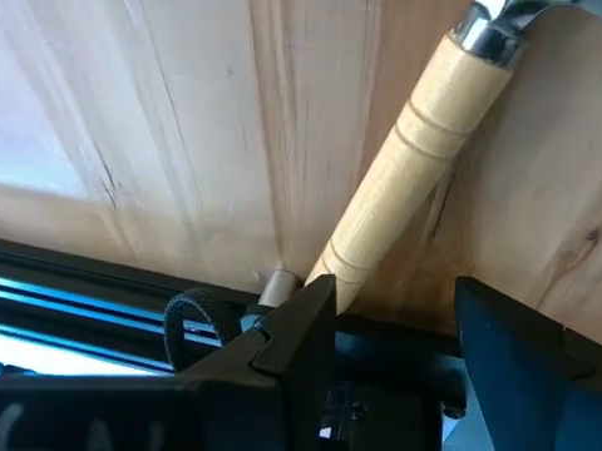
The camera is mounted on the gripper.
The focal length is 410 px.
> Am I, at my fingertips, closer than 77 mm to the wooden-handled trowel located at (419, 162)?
Yes.
